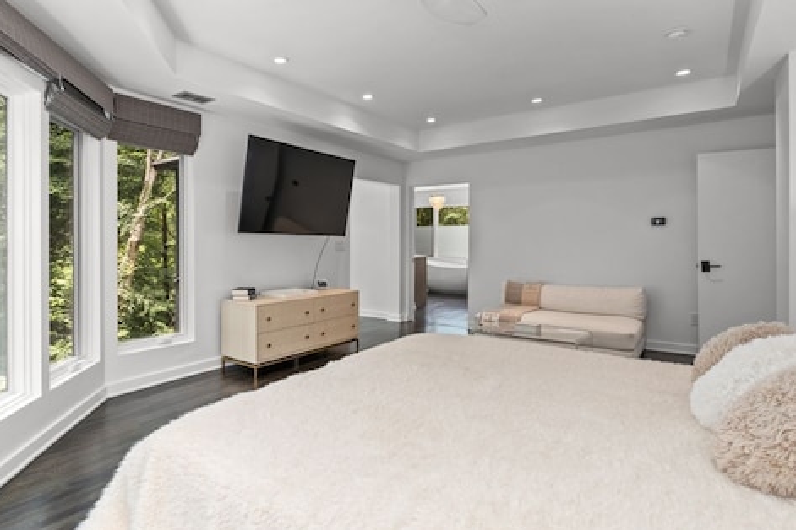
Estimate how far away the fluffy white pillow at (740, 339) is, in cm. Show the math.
Opposite edges: (691, 376), (790, 327)
True size ≈ 41.8 cm
Size in the image = √((790 − 691)² + (376 − 327)²) = 110 px
Focal length ≈ 470 px
Distance = focal length × true size ÷ size in the image = 470 × 41.8 ÷ 110 = 178.6 cm
